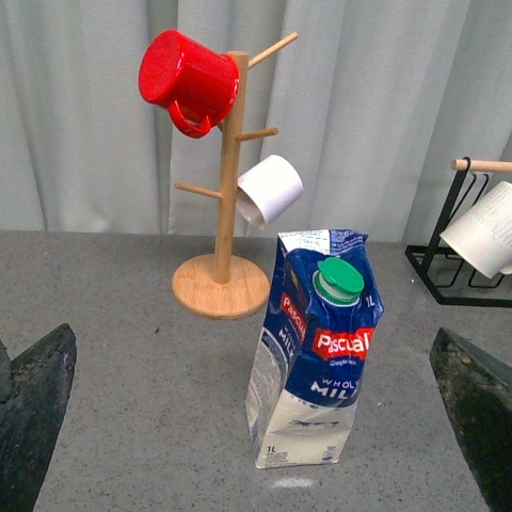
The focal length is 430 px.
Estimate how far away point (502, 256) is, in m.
0.513
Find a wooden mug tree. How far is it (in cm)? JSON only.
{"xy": [219, 285], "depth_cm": 56.2}
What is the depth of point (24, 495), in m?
0.078
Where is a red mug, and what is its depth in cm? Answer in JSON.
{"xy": [188, 79], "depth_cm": 37.1}
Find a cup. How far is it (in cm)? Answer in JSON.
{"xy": [504, 229], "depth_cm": 50.1}
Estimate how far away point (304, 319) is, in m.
0.300
